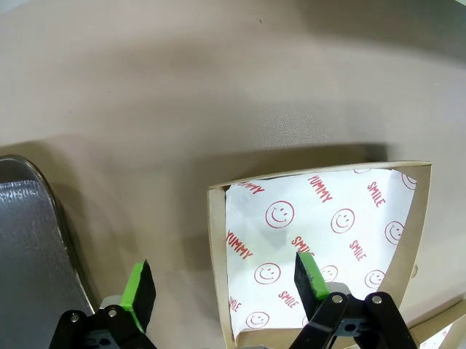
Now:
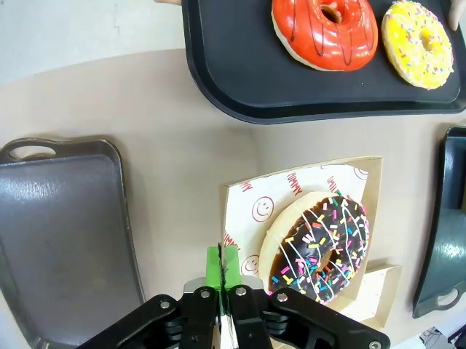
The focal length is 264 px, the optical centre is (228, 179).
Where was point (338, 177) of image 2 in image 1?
moved
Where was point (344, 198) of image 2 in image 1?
moved
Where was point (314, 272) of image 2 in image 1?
out of view
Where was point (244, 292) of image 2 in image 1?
on the gripper
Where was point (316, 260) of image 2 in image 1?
out of view
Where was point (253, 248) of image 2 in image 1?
moved
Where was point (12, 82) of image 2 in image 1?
out of view
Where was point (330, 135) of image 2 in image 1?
[445, 133]
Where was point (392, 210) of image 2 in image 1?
out of view
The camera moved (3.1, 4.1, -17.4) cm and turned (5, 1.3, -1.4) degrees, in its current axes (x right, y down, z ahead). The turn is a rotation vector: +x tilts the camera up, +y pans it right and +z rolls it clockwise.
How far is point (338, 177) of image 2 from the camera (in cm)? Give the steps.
Match in image 1: it moved, so can't triangulate
Depth by eye ≈ 17.8 cm
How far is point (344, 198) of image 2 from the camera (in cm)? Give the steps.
Match in image 1: it moved, so can't triangulate
Depth by eye ≈ 16.9 cm
